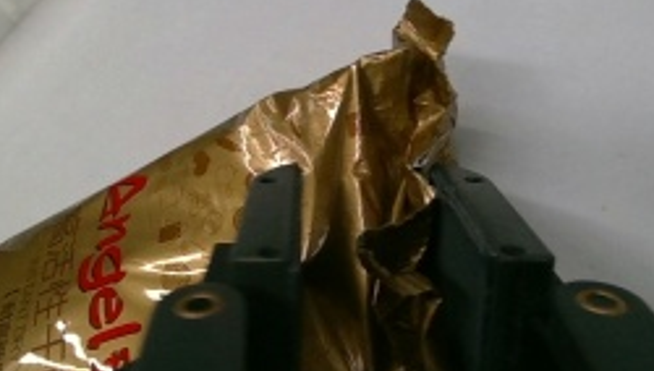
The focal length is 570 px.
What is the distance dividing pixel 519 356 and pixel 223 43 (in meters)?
0.16

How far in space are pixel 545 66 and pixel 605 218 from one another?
0.142ft

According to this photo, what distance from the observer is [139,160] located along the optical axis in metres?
0.19

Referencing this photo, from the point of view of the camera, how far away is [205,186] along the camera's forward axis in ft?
0.38

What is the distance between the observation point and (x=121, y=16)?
241 mm

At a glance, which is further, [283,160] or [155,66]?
[155,66]

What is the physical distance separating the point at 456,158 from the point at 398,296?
6.1 cm

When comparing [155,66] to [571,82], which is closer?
[571,82]

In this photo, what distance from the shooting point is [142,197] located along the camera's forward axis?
0.12 meters

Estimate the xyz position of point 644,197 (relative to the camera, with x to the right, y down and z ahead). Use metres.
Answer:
(0.063, 0.002, 0.114)

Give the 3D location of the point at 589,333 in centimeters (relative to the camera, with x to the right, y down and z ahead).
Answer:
(2.9, 1.6, 6.3)

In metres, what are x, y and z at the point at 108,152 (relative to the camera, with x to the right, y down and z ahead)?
(-0.076, -0.011, 0.196)

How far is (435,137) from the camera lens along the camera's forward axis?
94 millimetres

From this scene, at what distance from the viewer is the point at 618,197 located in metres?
0.12

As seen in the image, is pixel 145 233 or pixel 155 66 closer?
pixel 145 233

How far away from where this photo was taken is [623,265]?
0.11m

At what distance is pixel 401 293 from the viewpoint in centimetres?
8.3

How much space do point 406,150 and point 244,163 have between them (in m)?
0.04

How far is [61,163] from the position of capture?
8.07 inches

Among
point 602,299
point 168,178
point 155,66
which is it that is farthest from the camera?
point 155,66

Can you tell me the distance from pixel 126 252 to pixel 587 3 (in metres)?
0.12

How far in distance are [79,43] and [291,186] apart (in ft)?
0.64

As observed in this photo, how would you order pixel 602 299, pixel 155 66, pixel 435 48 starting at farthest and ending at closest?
pixel 155 66 → pixel 435 48 → pixel 602 299
